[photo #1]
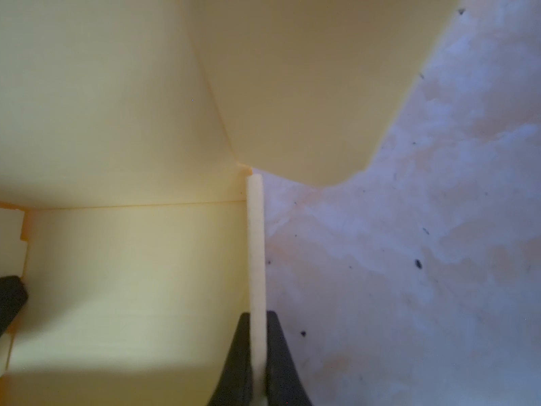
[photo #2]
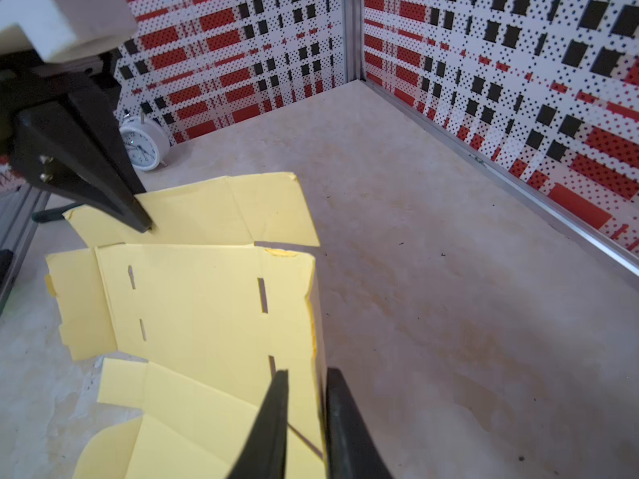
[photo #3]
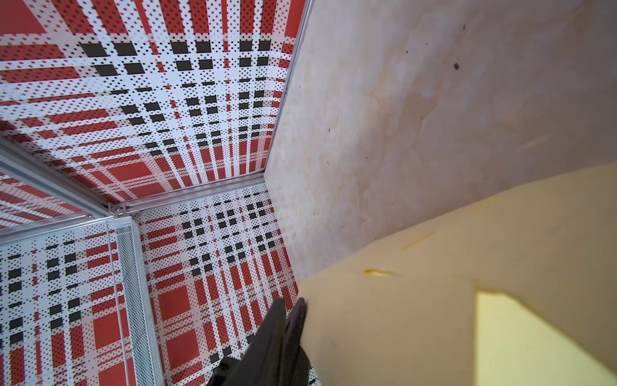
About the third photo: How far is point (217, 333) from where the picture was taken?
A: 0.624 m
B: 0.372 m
A
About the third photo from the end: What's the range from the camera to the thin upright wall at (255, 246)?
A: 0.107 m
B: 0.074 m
B
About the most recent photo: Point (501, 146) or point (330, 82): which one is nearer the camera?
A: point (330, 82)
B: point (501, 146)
B
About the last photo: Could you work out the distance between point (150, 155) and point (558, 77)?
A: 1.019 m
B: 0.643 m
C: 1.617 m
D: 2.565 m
B
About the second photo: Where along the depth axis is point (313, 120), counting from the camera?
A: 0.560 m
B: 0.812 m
A
